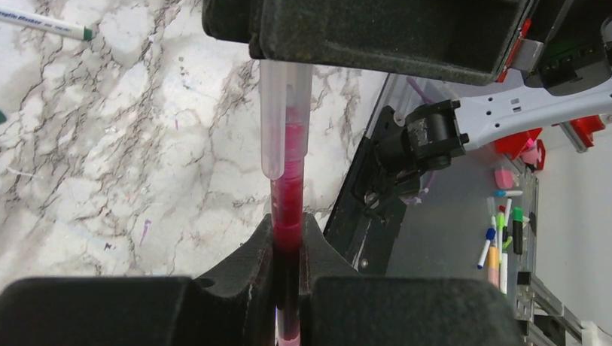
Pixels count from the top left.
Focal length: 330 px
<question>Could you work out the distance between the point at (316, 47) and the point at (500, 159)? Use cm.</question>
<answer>Estimated: 89.0cm.</answer>
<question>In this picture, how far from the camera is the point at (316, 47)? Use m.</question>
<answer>The camera is 0.065m from the point at (316, 47).</answer>
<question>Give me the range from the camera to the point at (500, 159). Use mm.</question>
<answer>811mm or so.</answer>
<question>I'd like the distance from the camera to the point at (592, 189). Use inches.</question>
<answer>The depth is 88.1in.</answer>
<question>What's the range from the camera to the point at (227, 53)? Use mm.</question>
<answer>428mm, roughly.</answer>
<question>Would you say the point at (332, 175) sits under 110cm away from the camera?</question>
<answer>Yes</answer>
